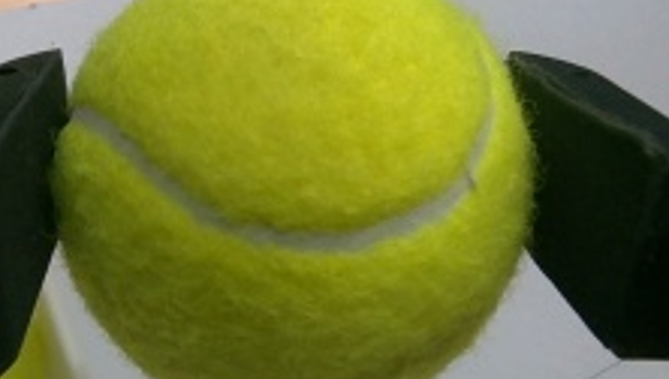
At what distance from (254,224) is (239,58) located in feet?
0.054

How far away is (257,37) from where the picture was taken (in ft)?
0.210

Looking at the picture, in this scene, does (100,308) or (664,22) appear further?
(664,22)

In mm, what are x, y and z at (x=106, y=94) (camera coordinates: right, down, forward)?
(-24, -10, 67)

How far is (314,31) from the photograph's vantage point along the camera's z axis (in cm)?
6.5

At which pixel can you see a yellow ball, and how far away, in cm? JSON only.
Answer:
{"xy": [287, 178], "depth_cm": 6.2}

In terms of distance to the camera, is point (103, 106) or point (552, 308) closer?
point (103, 106)

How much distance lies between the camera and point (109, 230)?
66 millimetres

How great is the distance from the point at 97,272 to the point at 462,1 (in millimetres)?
413

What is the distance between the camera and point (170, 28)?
2.62 inches

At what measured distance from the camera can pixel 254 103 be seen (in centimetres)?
6.2

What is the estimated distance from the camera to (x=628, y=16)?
0.482 metres

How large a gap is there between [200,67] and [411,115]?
0.021m

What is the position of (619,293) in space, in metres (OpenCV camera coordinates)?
(0.034, 0.012, 0.085)

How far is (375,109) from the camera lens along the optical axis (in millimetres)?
64

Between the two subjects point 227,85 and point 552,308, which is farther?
point 552,308

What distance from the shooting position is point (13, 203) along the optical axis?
2.86 inches

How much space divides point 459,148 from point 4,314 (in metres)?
0.054
